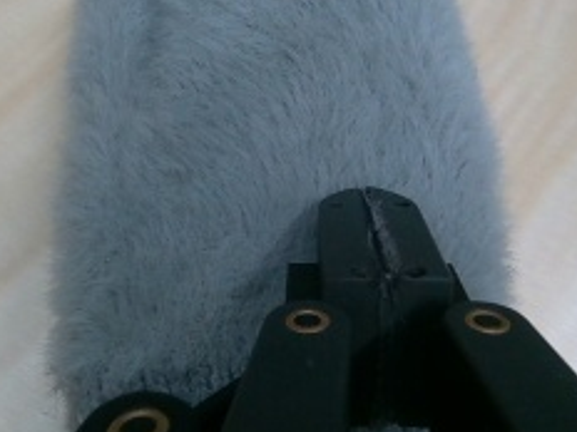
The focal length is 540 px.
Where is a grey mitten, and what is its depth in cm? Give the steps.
Location: (274, 80)
Opposite edges: (65, 167), (491, 127)
Size in pixels = sqrt((491 - 65)^2 + (167 - 127)^2) = 428 px
Actual size: about 10.4 cm
Depth = focal length * actual size / size in pixels = 540 * 10.4 / 428 = 13.1 cm
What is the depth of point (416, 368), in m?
0.079
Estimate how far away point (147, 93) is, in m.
0.123
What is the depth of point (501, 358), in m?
0.065
